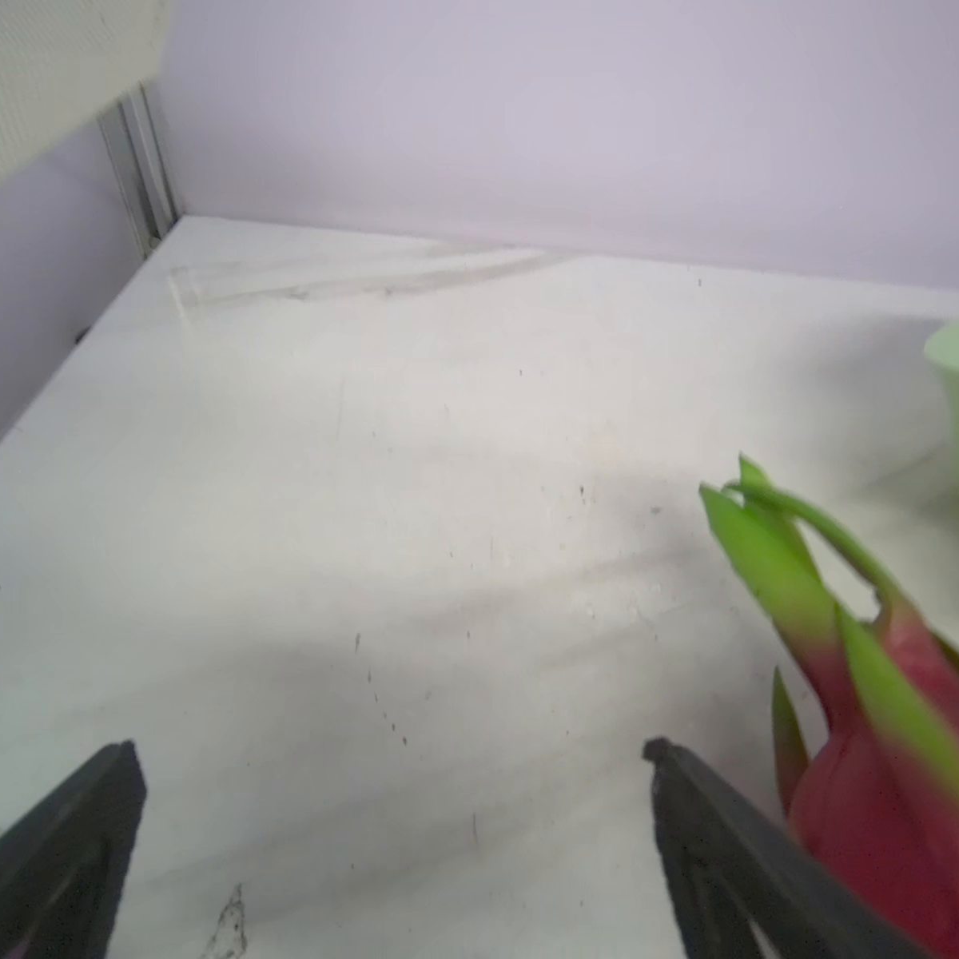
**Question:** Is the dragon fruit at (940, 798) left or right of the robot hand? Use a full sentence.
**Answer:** The lateral correction needed for the dragon fruit at (940, 798) is to the right.

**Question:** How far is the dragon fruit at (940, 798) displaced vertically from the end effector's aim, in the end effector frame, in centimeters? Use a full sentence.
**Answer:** In the wrist view, the vertical jog that puts the tool tip in line with the dragon fruit at (940, 798) is 2.3 centimeters down.

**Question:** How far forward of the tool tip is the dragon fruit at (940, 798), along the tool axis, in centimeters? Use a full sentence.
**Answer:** Measured along the approach axis, the fingertips are short of the dragon fruit at (940, 798) by 1.2 centimeters.

